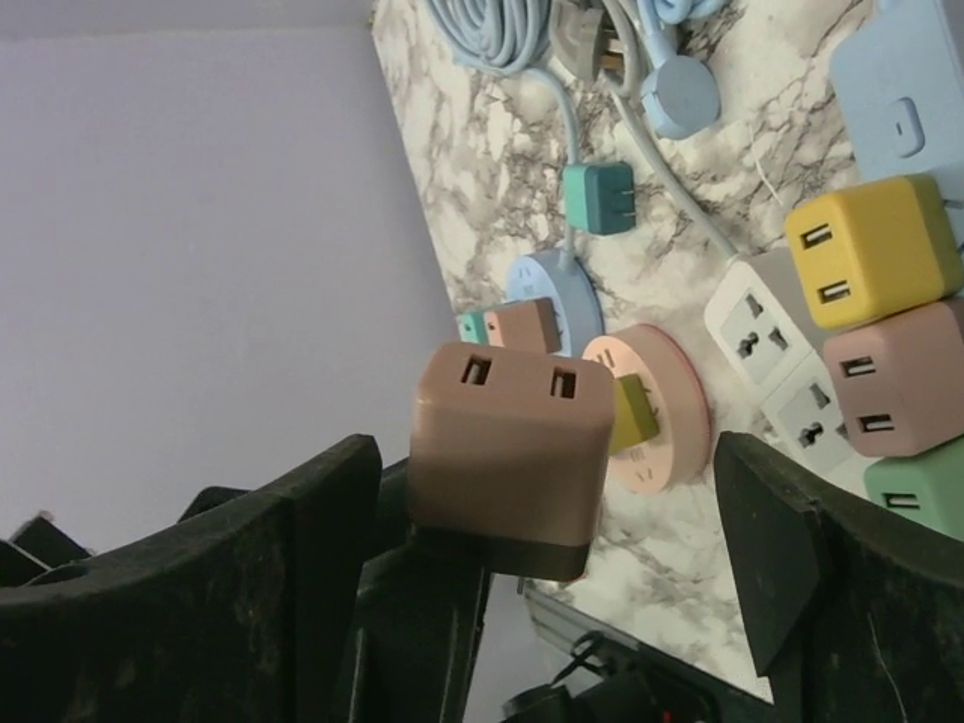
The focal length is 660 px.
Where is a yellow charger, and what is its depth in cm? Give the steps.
Location: (868, 234)
Edge pixels: (799, 273), (948, 226)
Span in the image = sqrt((948 - 799)^2 + (273 - 226)^2) = 156 px
Actual span ≈ 4.9 cm
Depth = focal length * actual span / span in the image = 660 * 4.9 / 156 = 20.7 cm
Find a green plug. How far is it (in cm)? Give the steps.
Location: (598, 184)
Edge pixels: (598, 165), (600, 234)
Span in the image = sqrt((600 - 598)^2 + (234 - 165)^2) = 69 px
Actual span ≈ 4.1 cm
Depth = focal length * actual span / span in the image = 660 * 4.1 / 69 = 39.2 cm
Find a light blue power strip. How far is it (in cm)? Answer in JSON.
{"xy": [918, 67], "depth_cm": 20.3}
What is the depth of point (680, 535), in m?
0.460
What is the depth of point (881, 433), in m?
0.196
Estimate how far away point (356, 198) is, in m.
0.795
